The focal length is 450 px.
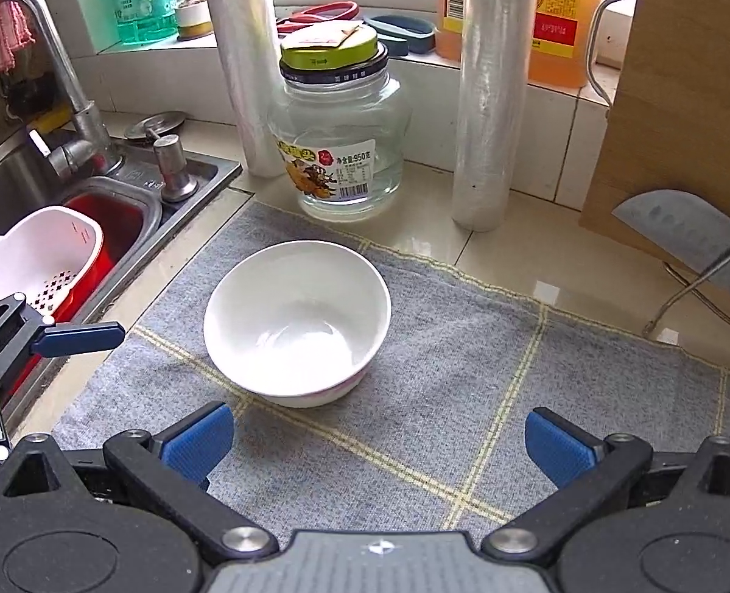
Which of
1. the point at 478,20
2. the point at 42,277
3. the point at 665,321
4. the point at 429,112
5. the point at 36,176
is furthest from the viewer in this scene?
the point at 36,176

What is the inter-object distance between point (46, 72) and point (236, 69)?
561 mm

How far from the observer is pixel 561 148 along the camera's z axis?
34.3 cm

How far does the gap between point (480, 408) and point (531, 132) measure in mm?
233

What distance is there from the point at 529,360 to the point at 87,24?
72.2 centimetres

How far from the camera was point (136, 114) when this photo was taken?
1.929 feet

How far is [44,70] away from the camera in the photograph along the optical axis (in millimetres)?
585

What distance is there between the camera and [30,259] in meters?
0.433

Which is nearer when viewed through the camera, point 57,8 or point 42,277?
point 42,277

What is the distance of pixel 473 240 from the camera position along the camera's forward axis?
0.360m

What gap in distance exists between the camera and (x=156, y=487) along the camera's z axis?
0.217ft

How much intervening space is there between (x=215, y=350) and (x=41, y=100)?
728mm

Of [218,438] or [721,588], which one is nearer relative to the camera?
[721,588]

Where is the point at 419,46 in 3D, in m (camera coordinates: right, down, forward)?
(0.046, -0.220, 0.354)

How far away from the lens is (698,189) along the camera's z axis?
22.4 centimetres

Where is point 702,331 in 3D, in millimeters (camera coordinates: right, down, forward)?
(262, 26, 280)

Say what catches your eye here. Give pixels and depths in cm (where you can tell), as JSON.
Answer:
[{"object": "wire rack", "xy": [726, 257]}, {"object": "white colander", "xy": [25, 263], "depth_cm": 43.0}, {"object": "mat", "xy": [458, 349], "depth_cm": 28.8}, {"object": "glass jar", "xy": [339, 142]}]

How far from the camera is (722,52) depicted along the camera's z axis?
177mm
